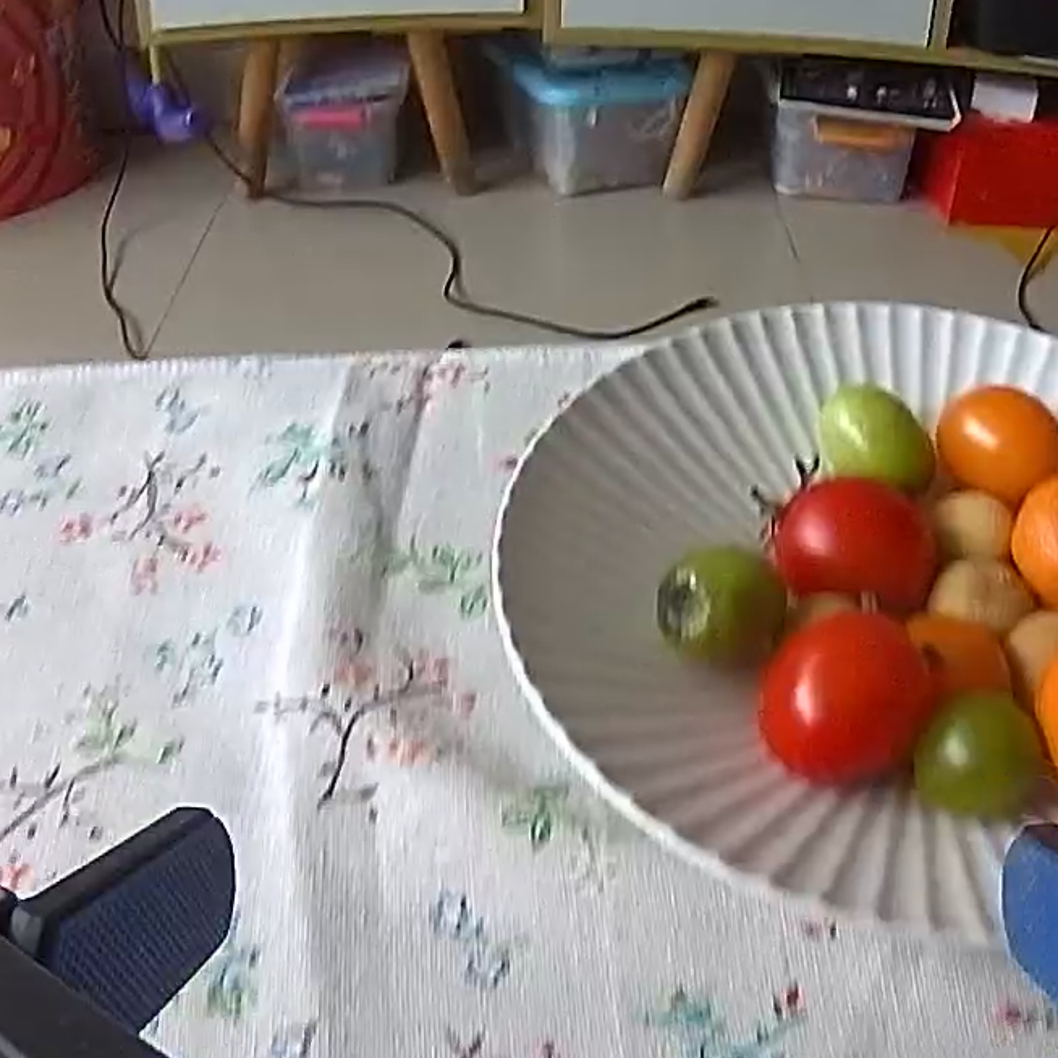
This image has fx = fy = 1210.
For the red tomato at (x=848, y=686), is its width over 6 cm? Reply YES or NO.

NO

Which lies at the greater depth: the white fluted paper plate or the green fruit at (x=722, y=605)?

the white fluted paper plate

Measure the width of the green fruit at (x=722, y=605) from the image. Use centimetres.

approx. 3 cm

